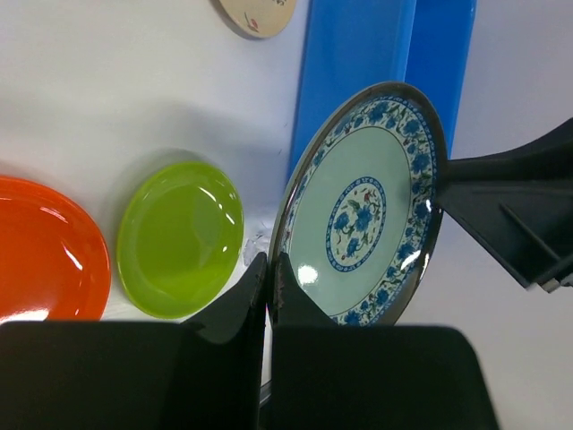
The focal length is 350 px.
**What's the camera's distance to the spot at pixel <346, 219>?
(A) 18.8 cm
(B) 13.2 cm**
(A)

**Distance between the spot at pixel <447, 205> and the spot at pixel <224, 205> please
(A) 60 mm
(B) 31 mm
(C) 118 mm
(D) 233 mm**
(D)

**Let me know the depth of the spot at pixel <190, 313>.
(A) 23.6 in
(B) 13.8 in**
(B)

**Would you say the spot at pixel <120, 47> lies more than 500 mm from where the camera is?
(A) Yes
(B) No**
(B)

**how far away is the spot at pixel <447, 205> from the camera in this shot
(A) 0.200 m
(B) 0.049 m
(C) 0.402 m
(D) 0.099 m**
(A)

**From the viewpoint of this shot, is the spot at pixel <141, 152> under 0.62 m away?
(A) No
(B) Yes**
(B)

